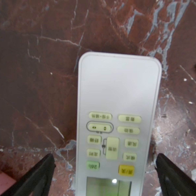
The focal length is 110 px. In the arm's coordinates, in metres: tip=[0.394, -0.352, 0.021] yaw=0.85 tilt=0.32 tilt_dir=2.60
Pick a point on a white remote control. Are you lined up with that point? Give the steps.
White remote control: pixel (118, 101)
Where the gripper would land: (104, 161)
Error right in the picture: about 0.010 m
Error up in the picture: about 0.050 m
Picture right, in the arm's axes = (cos(yaw), sin(yaw)) = (cos(0.85), sin(0.85)) = (0.660, 0.751)
Picture up, in the arm's axes = (-sin(yaw), cos(yaw)) = (-0.751, 0.660)
Move = error right * picture right + error up * picture up = 0.010 * (0.660, 0.751) + 0.050 * (-0.751, 0.660) = (-0.031, 0.041) m
Target = tip + move = (0.394, -0.352) + (-0.031, 0.041) = (0.363, -0.311) m
Length of the move = sqrt((-0.031)^2 + 0.041^2) = 0.051 m
Lined up (within 0.02 m)? 0.051 >= 0.02, so no
